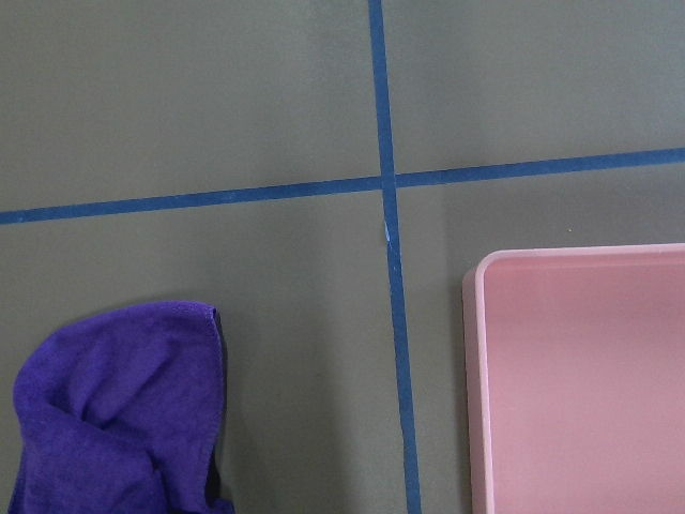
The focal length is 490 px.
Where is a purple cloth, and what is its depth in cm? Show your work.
Location: (117, 411)
Endpoints: (15, 407), (224, 407)
Span in pixels = 224 − 15 = 209 px
Physical span ≈ 15.0 cm
Distance from the camera = focal length × physical span / span in pixels = 490 × 15.0 / 209 = 35.2 cm
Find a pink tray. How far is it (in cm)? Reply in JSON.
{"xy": [582, 374], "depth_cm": 35.3}
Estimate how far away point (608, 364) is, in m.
0.352
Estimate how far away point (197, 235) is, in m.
0.380
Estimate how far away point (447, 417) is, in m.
0.363
